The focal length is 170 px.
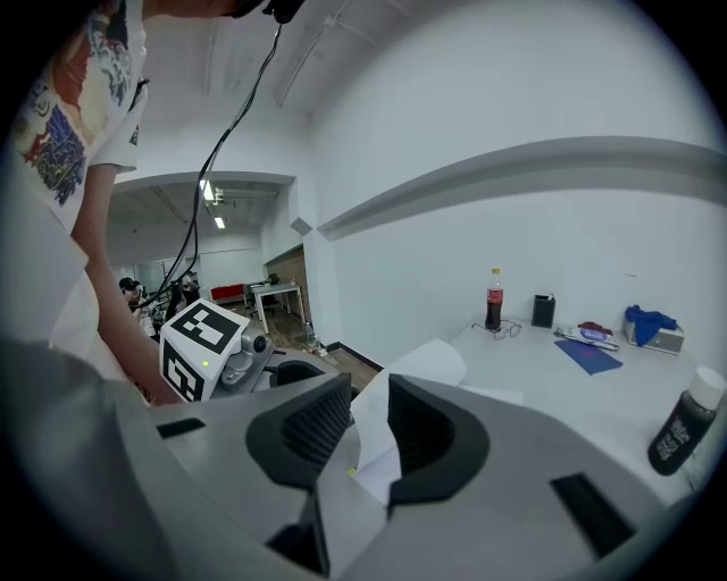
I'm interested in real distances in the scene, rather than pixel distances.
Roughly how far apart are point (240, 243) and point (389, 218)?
6.48 meters

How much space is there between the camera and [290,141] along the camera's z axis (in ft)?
5.24

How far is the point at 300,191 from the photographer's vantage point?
5.639 ft

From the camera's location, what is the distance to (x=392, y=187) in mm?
955

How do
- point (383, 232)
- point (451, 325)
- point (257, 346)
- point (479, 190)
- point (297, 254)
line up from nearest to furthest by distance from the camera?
point (257, 346) < point (479, 190) < point (451, 325) < point (383, 232) < point (297, 254)

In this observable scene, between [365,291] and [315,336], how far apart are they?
1200 mm

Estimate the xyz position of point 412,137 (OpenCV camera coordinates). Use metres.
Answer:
(0.274, -0.884, 0.769)

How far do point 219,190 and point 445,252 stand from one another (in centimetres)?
422.0

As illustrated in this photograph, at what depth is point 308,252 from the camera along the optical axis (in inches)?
82.13

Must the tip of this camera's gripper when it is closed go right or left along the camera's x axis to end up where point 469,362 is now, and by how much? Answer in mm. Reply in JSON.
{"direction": "right", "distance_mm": 302}

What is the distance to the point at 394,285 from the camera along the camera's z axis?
1303 mm

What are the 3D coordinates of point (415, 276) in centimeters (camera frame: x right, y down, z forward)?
(34.0, -10.2, 113.5)

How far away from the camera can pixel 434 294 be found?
3.402 ft

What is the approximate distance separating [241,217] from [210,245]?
1532mm

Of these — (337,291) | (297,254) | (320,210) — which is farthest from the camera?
(297,254)

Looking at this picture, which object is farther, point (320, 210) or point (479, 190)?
point (320, 210)

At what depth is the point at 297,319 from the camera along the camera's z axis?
11.984 feet

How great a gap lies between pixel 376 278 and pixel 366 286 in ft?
0.55

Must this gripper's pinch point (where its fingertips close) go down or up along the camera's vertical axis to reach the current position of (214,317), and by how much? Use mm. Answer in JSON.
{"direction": "up", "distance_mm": 27}

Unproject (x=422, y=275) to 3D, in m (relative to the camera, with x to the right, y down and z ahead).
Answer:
(0.373, -0.106, 1.091)

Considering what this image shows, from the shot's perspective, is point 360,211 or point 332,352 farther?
point 332,352

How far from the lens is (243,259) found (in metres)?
5.54

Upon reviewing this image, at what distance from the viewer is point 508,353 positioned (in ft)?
1.38

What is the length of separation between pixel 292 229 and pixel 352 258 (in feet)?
5.88

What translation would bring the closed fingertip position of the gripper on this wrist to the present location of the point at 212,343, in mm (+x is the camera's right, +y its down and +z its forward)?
(-128, -7, 12)

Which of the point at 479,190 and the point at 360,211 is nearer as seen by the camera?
the point at 479,190

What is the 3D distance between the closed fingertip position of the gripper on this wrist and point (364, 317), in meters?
1.60
